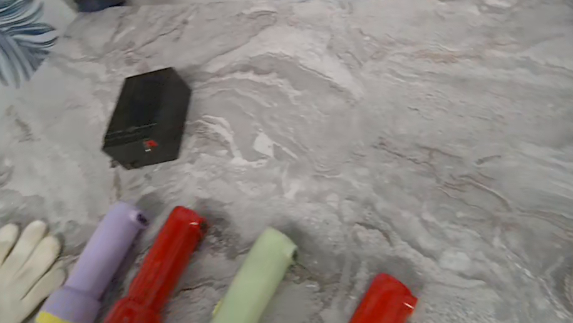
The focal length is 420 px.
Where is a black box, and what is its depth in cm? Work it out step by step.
Location: (145, 130)
Edge pixels: (114, 110), (183, 125)
Apparent size = √((183 − 114)² + (125 − 110)²) = 71 px
Physical size ≈ 8.0 cm
Depth = focal length × physical size / apparent size = 420 × 8.0 / 71 = 47.3 cm
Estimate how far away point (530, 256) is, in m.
0.334
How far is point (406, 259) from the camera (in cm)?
35.9
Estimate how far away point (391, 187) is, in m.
0.399
